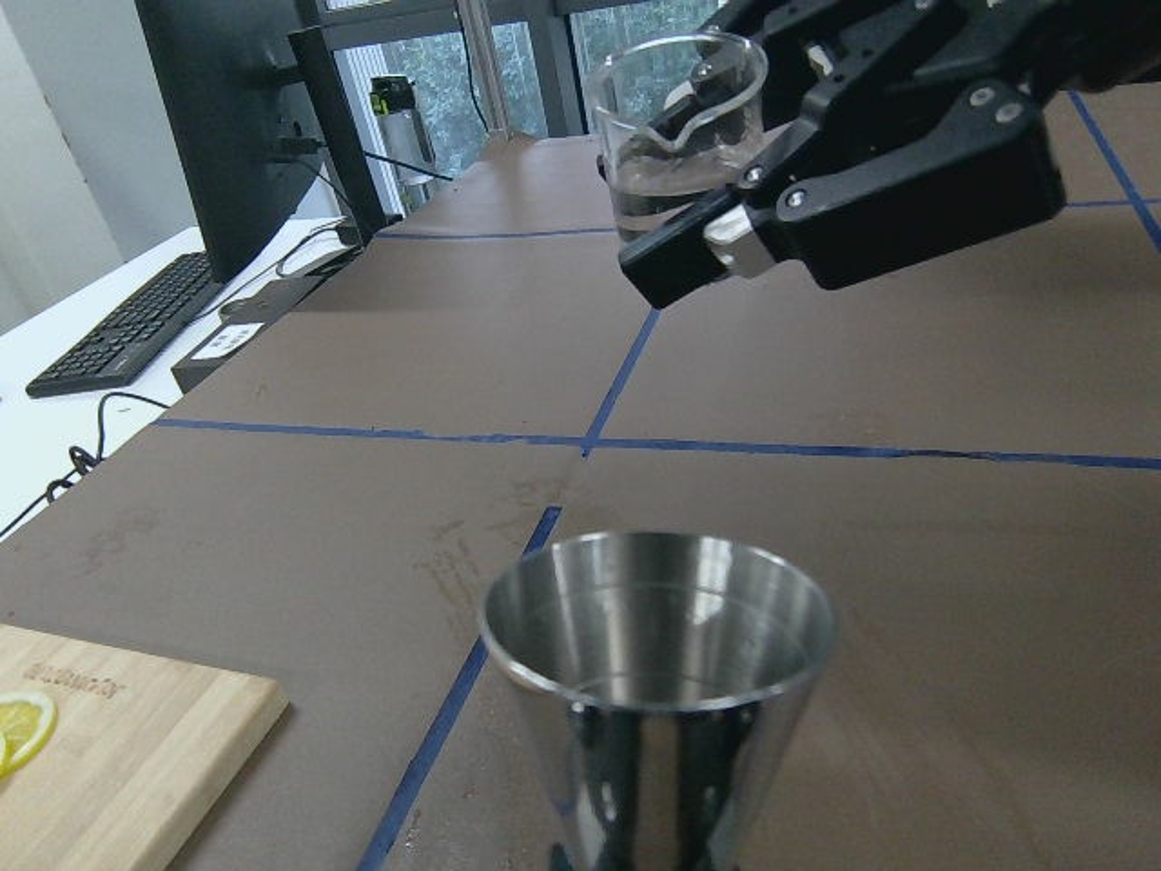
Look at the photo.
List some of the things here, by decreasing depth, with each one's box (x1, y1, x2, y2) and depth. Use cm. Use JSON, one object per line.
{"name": "black keyboard", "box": [27, 252, 221, 397], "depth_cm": 110.2}
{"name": "black computer monitor", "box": [136, 0, 386, 283], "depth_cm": 94.1}
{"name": "lemon slice", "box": [0, 691, 56, 777], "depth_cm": 42.1}
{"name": "wooden cutting board", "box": [0, 624, 287, 871], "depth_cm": 39.9}

